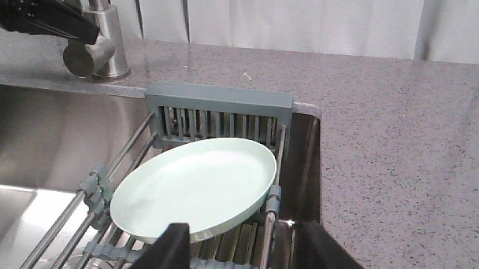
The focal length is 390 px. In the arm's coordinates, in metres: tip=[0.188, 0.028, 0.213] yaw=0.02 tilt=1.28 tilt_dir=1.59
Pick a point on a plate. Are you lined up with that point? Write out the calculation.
Plate: pixel (208, 184)
Going straight down, the gripper lands: below the image
Gap right in the image ≈ -0.041 m
Gap up in the image ≈ 0.254 m
Image right, in the arm's axes = (cos(yaw), sin(yaw)) = (cos(0.02), sin(0.02)) = (1.000, 0.020)
Image up, in the arm's axes = (-sin(yaw), cos(yaw)) = (-0.020, 1.000)
Move = gap right * image right + gap up * image up = -0.041 * (1.000, 0.020) + 0.254 * (-0.020, 1.000) = (-0.046, 0.253) m
Goal = tip + move = (0.188, 0.028) + (-0.046, 0.253) = (0.142, 0.281) m
Distance to move = sqrt((-0.046)^2 + 0.253^2) = 0.257 m
Lined up (within 0.02 m)? 0.257 >= 0.02, so no
